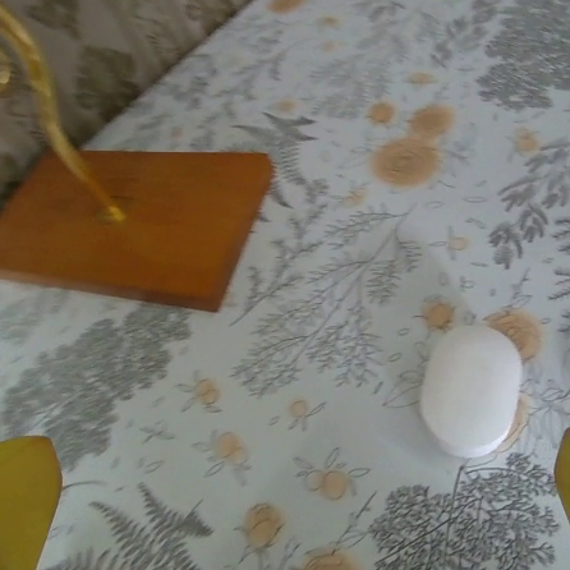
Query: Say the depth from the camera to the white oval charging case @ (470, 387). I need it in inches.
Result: 8.6
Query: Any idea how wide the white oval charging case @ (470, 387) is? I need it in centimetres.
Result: 4.0
